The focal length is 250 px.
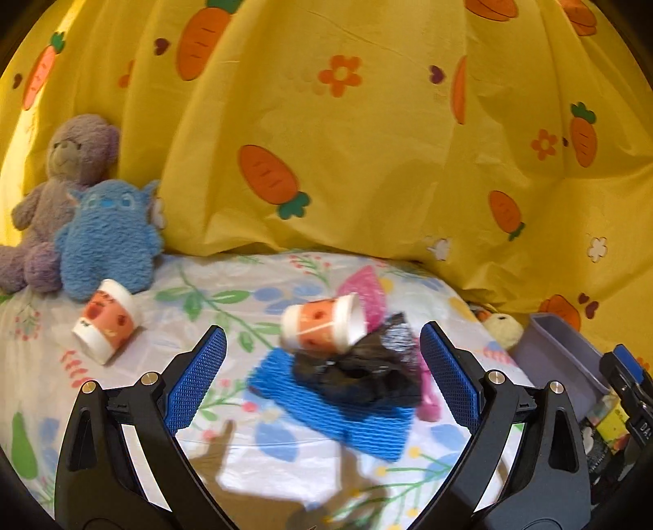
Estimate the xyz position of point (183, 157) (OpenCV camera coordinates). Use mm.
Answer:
(-196, -143, 288)

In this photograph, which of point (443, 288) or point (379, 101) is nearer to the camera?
point (379, 101)

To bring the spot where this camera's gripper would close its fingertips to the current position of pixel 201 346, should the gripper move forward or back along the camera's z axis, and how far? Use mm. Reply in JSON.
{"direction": "back", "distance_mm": 43}

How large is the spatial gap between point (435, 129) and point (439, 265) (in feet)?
0.93

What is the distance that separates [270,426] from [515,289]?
0.73 metres

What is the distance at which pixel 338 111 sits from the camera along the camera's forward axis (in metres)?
0.37

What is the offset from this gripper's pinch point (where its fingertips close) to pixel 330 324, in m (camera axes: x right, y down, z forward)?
(0.008, 0.030, 0.112)

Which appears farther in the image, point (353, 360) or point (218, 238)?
point (218, 238)

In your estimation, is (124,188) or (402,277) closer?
(124,188)

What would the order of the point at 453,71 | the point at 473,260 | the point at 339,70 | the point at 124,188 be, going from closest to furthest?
the point at 453,71
the point at 124,188
the point at 339,70
the point at 473,260

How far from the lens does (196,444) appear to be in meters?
0.15

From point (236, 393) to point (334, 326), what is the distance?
12.3 centimetres

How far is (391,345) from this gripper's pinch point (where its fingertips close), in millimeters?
91

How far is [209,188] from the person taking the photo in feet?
1.07

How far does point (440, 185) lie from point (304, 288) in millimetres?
285

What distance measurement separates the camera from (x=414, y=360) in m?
0.19

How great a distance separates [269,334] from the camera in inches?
11.90

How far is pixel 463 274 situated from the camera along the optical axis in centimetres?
54.6

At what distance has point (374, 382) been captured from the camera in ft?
0.62

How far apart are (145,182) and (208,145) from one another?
0.17 meters

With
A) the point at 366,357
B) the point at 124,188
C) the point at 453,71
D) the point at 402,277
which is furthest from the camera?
the point at 402,277

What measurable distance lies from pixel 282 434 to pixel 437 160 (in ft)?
1.36

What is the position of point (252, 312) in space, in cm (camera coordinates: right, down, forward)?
(-9.8, 7.3, 32.8)

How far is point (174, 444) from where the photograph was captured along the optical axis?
4.3cm

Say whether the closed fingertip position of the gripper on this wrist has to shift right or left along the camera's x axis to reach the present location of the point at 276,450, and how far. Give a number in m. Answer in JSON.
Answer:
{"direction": "left", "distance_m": 0.041}

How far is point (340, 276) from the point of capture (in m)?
0.44

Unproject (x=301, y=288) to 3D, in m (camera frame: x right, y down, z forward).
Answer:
(-0.034, 0.046, 0.398)
